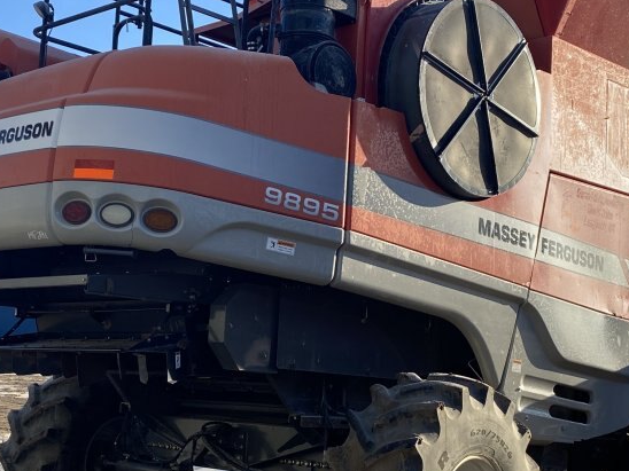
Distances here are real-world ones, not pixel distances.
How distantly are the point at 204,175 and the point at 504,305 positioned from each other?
1.93 m

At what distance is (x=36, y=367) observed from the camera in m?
5.90

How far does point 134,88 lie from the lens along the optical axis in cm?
472

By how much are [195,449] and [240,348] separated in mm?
1208

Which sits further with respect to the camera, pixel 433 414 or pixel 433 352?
pixel 433 352

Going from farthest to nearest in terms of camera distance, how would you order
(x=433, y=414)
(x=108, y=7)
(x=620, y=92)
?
(x=620, y=92)
(x=108, y=7)
(x=433, y=414)

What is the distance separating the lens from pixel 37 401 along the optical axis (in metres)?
6.53

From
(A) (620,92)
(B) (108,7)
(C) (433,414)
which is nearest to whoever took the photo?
(C) (433,414)

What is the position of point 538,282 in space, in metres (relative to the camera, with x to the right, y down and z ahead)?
(1.23, 0.26, 5.90)

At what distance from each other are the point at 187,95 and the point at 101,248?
787 mm

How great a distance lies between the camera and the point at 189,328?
5115 millimetres

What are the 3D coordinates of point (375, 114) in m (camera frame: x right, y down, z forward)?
(0.30, -0.59, 5.21)

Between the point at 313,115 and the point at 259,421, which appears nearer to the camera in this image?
the point at 313,115

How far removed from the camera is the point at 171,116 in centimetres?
468

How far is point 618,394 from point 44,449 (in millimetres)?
3521

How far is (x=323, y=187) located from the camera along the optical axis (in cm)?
492

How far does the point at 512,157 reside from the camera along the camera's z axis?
571 cm

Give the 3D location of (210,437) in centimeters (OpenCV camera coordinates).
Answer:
(-59, 115, 599)

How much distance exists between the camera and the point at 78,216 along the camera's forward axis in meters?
4.65

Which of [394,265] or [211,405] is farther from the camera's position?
[211,405]

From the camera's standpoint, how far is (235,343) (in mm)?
4952

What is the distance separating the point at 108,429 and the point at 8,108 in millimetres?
2379

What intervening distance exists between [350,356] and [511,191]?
126 centimetres
